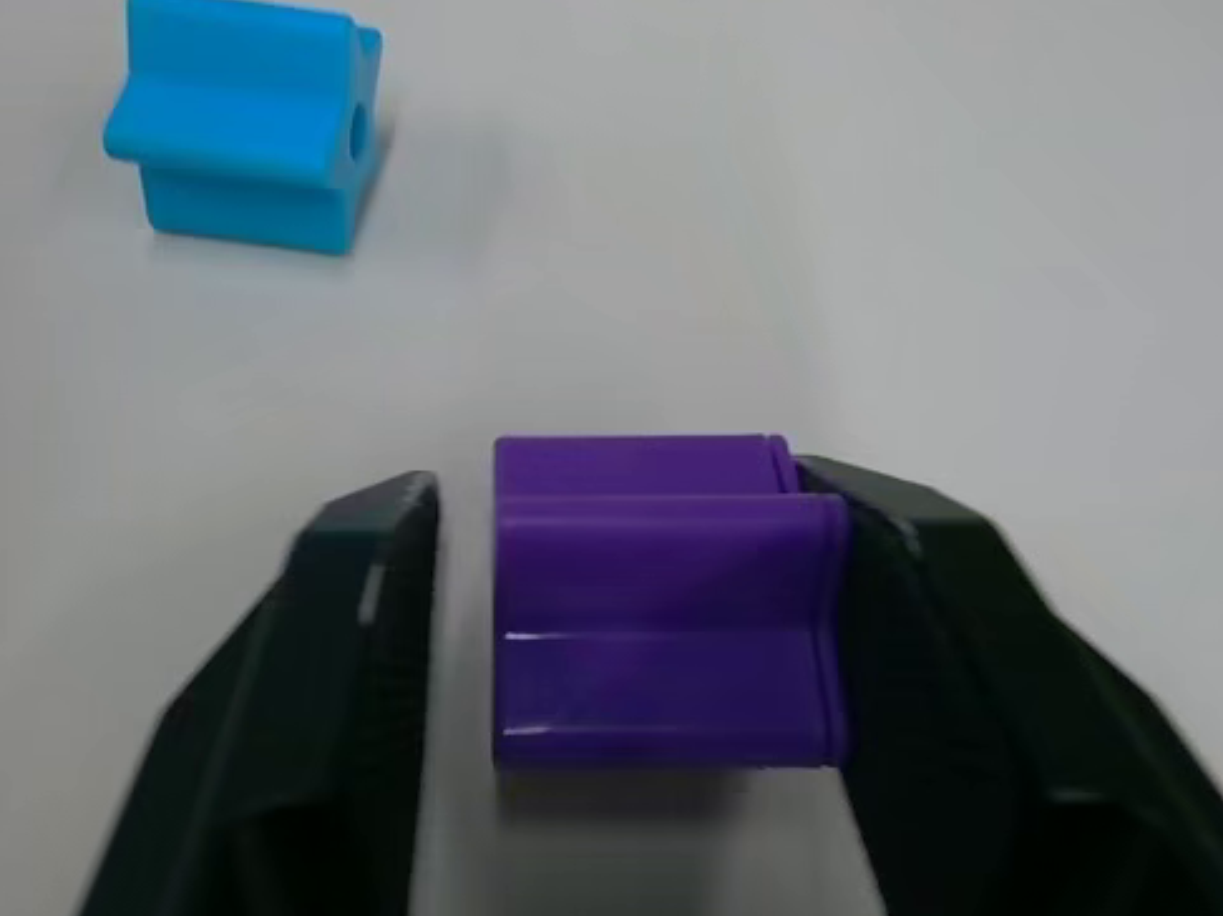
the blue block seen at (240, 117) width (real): 3.5cm
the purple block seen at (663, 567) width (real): 2.9cm
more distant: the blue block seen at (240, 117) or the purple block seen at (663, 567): the blue block
